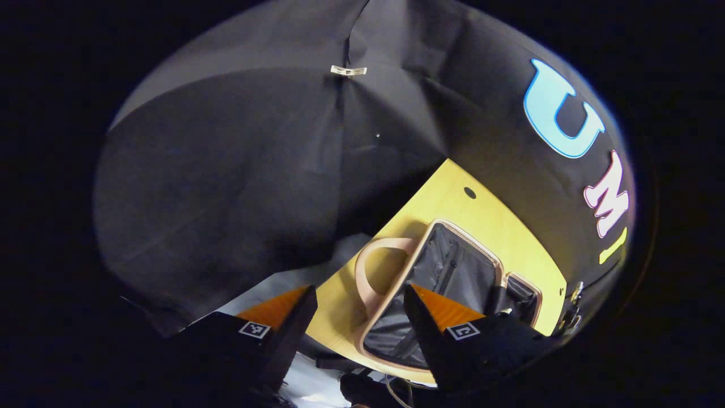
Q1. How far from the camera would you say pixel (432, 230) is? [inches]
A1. 11.8

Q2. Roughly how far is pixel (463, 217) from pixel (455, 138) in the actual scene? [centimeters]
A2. 32.0

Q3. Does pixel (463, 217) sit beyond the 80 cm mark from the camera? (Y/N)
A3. N

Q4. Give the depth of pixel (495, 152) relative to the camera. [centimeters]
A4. 44.8

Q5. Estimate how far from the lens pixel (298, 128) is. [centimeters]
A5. 37.1

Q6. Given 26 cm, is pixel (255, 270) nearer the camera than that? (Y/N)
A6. N

